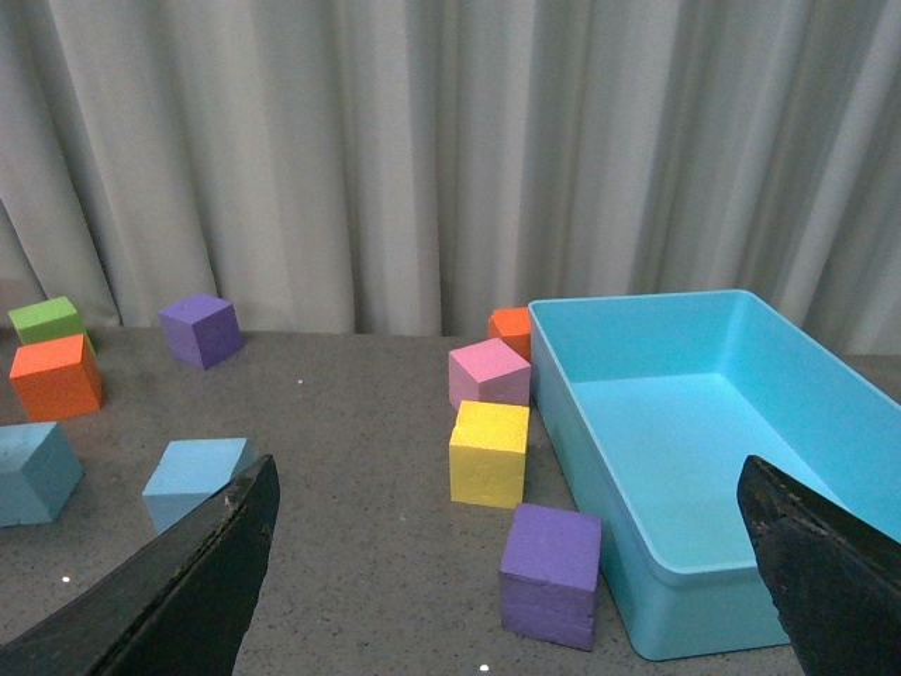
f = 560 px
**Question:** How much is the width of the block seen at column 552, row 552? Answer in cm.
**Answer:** 5.8 centimeters

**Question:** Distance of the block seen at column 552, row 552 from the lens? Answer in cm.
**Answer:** 34.8 centimeters

